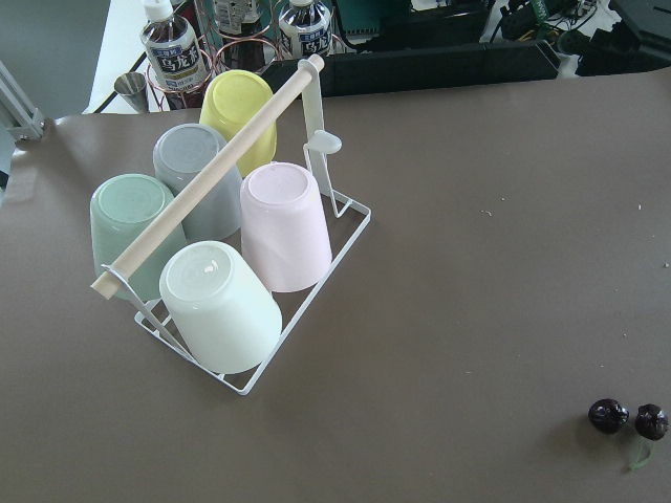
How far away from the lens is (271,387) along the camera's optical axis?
1.451ft

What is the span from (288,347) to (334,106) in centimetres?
31.5

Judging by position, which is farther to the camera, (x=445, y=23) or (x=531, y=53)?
(x=445, y=23)

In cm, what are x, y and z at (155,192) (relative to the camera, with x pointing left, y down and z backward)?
(13.2, -4.5, -35.6)

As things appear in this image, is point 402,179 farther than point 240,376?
Yes

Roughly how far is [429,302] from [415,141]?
0.677ft

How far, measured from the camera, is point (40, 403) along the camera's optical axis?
17.26 inches

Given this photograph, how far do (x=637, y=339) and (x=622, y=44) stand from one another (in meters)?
0.432

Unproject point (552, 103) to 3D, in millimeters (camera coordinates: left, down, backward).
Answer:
(-268, -188, -606)

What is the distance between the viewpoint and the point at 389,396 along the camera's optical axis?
0.437 metres

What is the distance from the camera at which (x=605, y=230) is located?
517 mm

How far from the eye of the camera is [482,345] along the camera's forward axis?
0.459m

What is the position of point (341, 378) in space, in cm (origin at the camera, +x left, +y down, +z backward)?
(-0.5, 11.4, -44.5)

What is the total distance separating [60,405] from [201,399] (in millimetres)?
128

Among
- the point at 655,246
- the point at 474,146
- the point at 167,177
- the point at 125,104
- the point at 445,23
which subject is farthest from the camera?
the point at 445,23

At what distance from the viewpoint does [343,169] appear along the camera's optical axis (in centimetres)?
56.2

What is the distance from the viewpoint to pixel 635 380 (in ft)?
1.444

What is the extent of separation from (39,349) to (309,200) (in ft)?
1.032

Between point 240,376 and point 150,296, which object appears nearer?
point 150,296

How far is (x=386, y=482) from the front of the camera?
404mm

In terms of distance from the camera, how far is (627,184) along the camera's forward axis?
1.787ft

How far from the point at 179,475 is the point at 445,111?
0.489 m

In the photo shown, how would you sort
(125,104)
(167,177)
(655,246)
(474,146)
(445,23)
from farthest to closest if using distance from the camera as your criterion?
(445,23) > (125,104) > (474,146) > (655,246) > (167,177)
